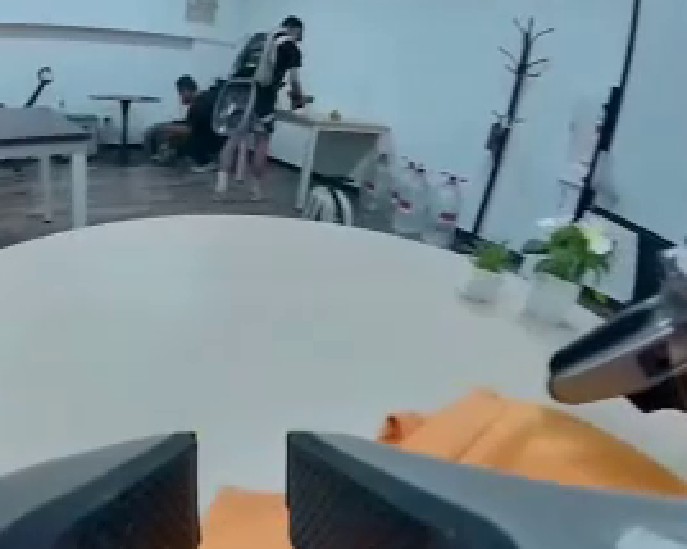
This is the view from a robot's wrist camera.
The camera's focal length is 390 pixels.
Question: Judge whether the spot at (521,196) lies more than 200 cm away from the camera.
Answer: yes

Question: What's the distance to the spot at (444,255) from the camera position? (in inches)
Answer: ~27.6 in

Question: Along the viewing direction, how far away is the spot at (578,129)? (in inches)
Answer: ~98.4 in

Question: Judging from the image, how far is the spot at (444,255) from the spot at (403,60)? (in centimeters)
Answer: ~317.7 cm

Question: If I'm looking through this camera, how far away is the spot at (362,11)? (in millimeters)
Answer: ~3352 mm

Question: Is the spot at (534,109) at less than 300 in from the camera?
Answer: yes

